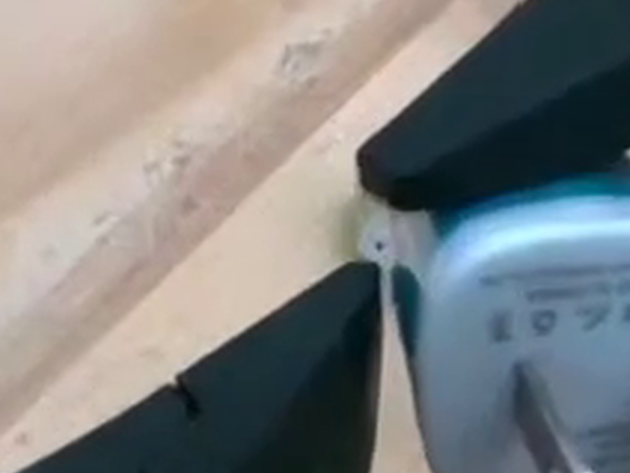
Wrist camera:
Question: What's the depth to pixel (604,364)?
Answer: 91 millimetres

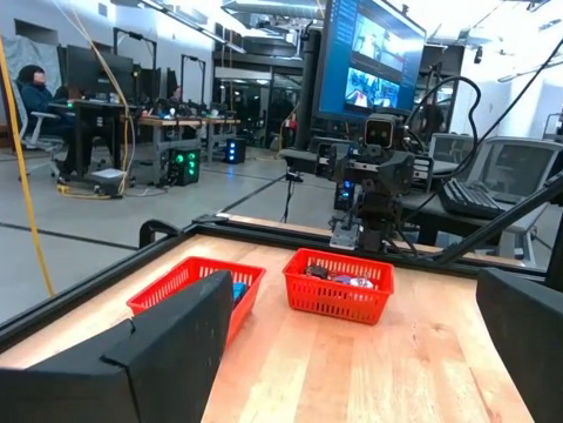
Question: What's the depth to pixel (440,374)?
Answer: 417 millimetres

